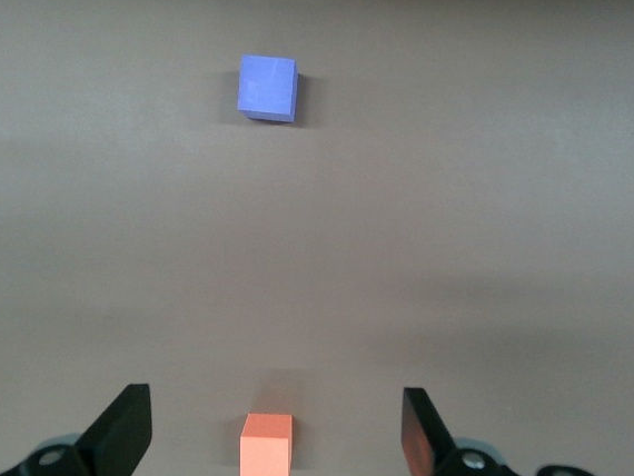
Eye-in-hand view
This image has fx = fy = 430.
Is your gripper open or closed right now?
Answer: Open
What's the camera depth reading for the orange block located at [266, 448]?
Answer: 53.2cm
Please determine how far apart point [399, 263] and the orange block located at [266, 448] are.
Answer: 28.7cm
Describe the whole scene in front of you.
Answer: You are looking at a plain, greyish surface with soft shadows on it. A blue block sits near the top of the view and an orange block is at the bottom edge, partly cut off. Your two black gripper fingers reach in from the lower left and lower right.
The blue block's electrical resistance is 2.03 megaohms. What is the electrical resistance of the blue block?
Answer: 2.03 megaohms
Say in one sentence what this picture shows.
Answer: Your two dark gripper fingers are spread apart at the bottom of the view, with an orange block between them in the image and a blue block further up on a plain grey surface.
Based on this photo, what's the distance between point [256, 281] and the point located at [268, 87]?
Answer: 24.1cm
